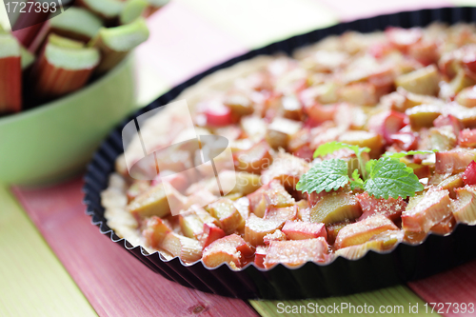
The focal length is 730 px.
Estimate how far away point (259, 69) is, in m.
0.428
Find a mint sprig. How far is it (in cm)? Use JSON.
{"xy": [372, 173], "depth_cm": 29.0}
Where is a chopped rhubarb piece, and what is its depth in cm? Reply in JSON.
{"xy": [296, 252], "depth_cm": 27.2}
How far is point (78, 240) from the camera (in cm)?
34.3
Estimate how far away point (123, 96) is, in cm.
38.4
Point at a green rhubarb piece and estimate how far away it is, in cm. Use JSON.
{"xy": [72, 57], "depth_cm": 34.0}
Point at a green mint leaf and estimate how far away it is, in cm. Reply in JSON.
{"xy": [391, 179], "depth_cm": 28.3}
